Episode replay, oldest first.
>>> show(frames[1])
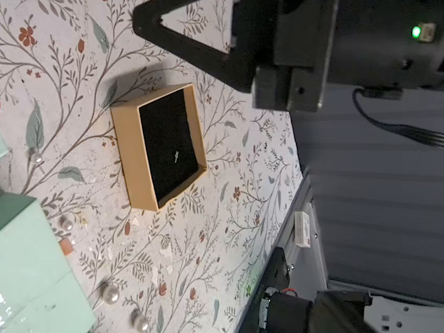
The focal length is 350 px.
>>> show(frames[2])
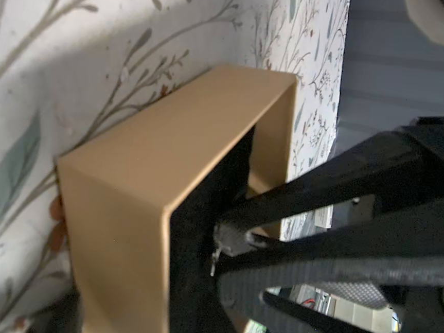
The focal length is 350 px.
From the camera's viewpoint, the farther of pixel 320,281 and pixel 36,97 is pixel 320,281.
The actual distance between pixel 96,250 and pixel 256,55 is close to 14 centimeters.
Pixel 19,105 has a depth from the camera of 6 centimeters.
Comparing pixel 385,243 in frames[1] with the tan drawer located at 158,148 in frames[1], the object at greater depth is pixel 385,243 in frames[1].
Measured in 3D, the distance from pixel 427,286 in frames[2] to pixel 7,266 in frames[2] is 11 centimeters.
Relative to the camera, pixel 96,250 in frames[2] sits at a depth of 8 centimeters.
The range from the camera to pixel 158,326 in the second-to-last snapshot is 35 centimeters.
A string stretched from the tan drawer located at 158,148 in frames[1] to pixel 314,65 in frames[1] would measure 19 centimeters.
